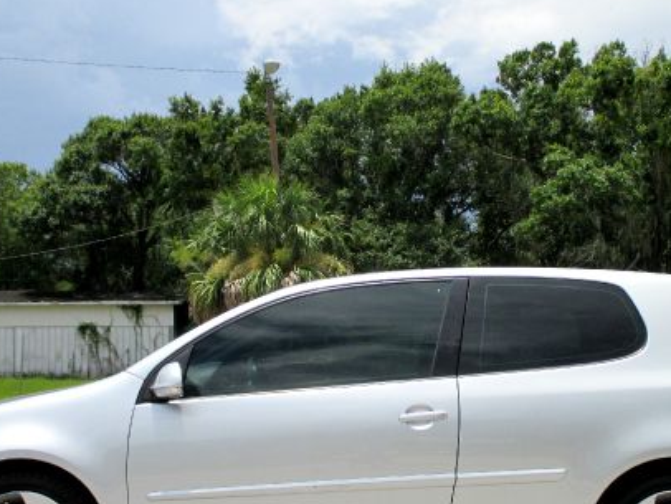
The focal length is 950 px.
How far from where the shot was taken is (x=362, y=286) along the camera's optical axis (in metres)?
4.73

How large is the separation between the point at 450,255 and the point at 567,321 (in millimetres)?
29881

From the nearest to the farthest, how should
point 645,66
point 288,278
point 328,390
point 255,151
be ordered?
point 328,390, point 288,278, point 645,66, point 255,151

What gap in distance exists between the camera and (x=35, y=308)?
33.6 meters

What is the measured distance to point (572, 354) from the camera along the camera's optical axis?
4.49m

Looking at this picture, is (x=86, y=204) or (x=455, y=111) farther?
(x=86, y=204)

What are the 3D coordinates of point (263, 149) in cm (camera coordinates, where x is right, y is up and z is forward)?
(-310, 441, 4121)

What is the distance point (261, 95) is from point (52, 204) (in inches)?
445

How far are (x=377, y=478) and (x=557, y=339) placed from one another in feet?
3.60

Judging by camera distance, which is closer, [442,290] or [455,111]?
[442,290]

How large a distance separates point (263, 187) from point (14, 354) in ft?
47.3

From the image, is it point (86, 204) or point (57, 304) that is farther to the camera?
point (86, 204)

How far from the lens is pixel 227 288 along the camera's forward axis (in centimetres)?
2248

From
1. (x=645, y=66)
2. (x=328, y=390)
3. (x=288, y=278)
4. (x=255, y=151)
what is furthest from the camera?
(x=255, y=151)

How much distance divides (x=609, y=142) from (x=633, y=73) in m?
2.44

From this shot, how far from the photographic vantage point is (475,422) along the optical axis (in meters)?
4.30

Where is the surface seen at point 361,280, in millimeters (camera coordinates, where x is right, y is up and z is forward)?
(129, -141, 4766)

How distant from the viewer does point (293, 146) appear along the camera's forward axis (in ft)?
119

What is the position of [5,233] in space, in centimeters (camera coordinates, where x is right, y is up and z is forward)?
(-1639, 90, 4750)

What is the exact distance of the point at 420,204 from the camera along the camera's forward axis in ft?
119

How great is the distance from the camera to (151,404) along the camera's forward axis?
14.6ft

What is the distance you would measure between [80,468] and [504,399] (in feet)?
6.49

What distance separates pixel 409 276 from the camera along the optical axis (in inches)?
188
